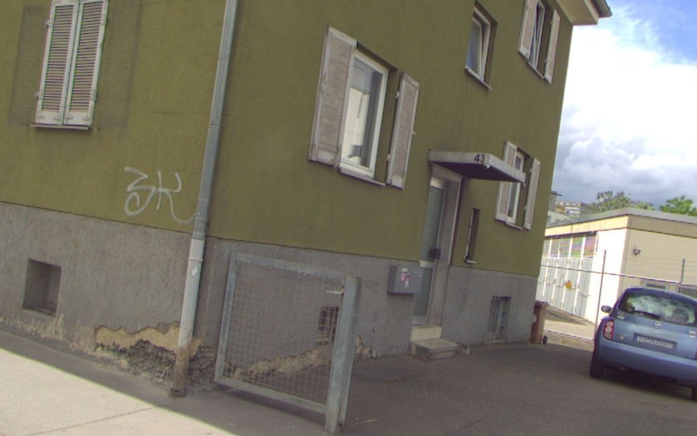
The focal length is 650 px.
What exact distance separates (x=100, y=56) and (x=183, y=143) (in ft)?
4.99

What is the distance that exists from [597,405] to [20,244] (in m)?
6.91

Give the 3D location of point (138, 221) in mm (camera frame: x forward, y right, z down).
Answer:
(6119, -1956, 40)

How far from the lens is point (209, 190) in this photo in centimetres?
548

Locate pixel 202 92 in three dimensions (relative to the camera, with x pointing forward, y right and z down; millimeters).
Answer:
(5819, -1285, -1057)

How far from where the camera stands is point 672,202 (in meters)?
69.2

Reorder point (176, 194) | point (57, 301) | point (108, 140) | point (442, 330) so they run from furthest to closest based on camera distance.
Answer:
point (442, 330) > point (57, 301) > point (108, 140) > point (176, 194)

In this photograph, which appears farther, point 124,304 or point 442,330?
point 442,330

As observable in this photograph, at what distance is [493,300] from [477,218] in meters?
1.95

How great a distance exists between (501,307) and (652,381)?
283 centimetres

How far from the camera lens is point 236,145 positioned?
5.62 metres

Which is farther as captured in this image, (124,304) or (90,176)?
(90,176)

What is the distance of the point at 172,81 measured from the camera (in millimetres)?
6048

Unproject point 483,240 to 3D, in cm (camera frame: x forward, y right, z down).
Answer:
(1067, 222, 36)

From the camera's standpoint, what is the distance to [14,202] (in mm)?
7231

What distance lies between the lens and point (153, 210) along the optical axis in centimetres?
602

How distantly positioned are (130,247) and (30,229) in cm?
160

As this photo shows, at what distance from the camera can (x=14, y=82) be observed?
7374mm

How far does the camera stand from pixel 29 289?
6.99 meters

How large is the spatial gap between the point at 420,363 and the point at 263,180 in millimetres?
3821

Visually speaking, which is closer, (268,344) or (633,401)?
(268,344)

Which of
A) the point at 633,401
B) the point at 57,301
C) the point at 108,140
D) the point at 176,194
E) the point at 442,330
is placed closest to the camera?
the point at 176,194

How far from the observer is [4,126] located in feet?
24.5
